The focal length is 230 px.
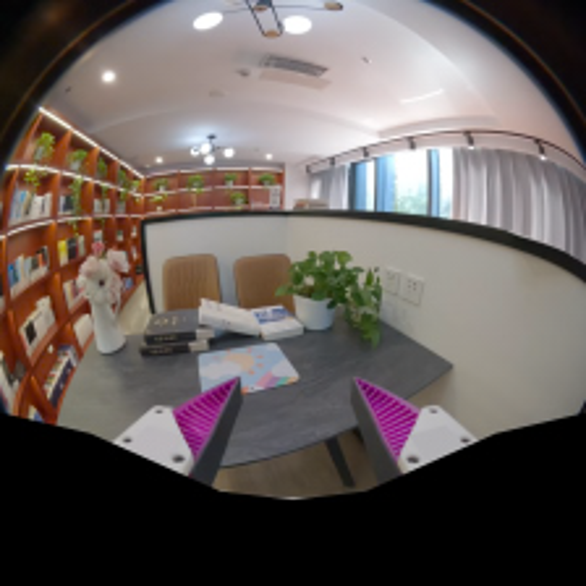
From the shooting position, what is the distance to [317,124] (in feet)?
7.222

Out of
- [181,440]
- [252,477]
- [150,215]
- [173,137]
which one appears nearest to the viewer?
[181,440]

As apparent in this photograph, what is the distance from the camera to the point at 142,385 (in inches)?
18.68

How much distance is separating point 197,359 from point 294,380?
0.969 feet

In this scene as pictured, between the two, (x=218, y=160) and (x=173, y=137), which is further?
(x=218, y=160)

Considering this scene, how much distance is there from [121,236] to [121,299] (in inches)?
43.58

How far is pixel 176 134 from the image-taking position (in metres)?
2.146

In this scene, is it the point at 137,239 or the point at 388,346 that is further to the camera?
the point at 137,239

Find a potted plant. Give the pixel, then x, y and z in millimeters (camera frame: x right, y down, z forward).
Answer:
(336, 283), at (128, -26, 684)

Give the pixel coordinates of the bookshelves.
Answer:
(53, 249)

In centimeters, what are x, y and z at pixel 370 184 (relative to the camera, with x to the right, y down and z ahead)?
(124.9, -176.2, 329.6)

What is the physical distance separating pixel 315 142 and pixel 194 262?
2667 mm

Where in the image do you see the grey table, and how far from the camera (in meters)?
(294,398), 0.501 meters

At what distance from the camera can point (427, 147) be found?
1833 mm

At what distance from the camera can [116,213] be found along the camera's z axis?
245.1cm

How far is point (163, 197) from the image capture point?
391.2cm

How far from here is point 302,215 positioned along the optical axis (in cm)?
151.3

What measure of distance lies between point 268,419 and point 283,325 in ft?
1.283

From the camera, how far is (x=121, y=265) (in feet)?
1.773

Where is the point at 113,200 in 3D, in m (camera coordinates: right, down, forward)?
(-2.564, -1.315, 2.262)
